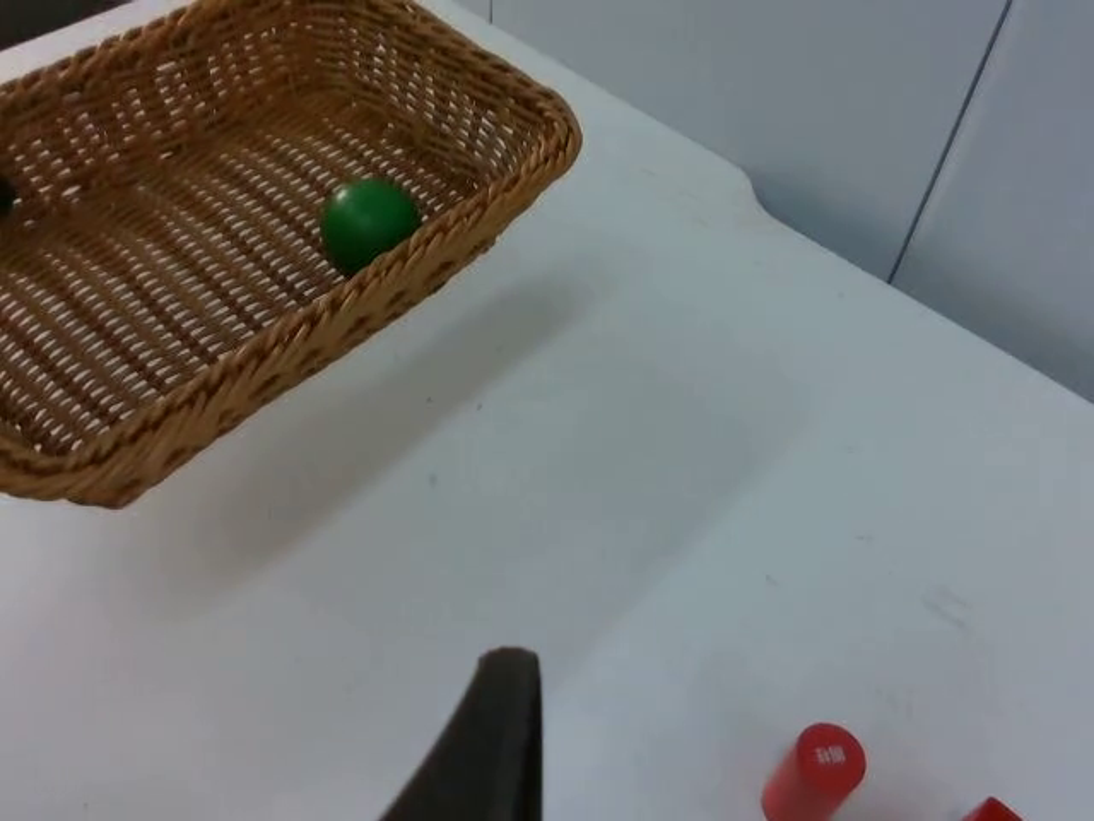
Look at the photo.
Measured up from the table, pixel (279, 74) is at 4.2 in.
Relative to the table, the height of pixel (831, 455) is 0.0 in.
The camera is 18.3 in above the table.
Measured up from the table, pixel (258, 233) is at 3.4 in.
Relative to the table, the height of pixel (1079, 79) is 6.5 in.
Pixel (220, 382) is 5.5 in above the table.
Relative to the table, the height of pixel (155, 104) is 4.6 in.
